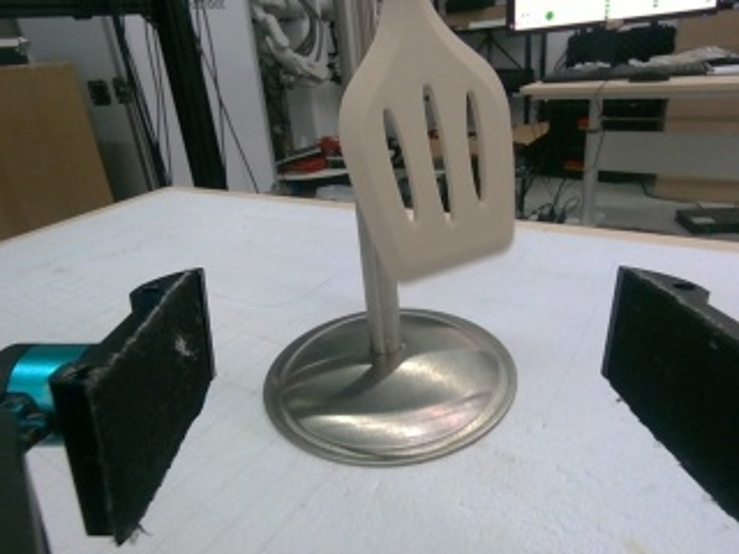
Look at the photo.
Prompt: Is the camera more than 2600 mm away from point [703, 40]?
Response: no

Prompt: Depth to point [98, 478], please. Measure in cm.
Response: 6.4 cm

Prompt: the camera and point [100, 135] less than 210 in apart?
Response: yes

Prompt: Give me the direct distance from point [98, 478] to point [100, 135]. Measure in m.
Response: 2.613 m

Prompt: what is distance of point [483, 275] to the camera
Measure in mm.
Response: 406 mm

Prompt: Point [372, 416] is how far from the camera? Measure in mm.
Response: 257 mm

